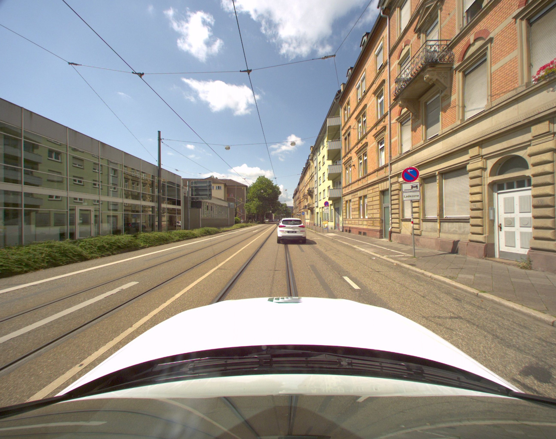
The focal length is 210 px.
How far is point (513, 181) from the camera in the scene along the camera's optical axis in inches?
277

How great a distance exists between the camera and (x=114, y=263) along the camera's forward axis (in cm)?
739

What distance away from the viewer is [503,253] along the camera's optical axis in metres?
6.83

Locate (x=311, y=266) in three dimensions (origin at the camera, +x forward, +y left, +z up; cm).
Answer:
(664, -96, -152)

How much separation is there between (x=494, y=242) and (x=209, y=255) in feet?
34.2

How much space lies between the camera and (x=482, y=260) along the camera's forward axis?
6.82m

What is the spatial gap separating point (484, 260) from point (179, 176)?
1136 inches

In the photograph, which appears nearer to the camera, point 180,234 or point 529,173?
point 529,173

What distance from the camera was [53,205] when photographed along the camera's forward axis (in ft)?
79.7

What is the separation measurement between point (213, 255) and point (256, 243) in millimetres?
4795

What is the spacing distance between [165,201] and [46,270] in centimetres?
2206

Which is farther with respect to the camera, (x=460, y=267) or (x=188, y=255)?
(x=188, y=255)

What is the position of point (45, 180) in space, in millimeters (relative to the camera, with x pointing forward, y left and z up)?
(21158, 24018, 3754)

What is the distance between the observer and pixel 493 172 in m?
7.00

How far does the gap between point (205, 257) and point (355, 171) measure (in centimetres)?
1618

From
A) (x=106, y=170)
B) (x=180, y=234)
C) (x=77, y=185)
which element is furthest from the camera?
(x=77, y=185)

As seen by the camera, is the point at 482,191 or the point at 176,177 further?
the point at 176,177

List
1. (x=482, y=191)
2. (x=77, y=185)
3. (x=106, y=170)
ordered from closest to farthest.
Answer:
1. (x=482, y=191)
2. (x=106, y=170)
3. (x=77, y=185)

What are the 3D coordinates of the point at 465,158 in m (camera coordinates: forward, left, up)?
(7.82, -6.89, 2.20)

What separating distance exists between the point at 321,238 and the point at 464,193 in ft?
31.8

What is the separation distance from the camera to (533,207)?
5.67 metres

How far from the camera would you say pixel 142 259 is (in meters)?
7.90

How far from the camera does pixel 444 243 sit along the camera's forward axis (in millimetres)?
8744
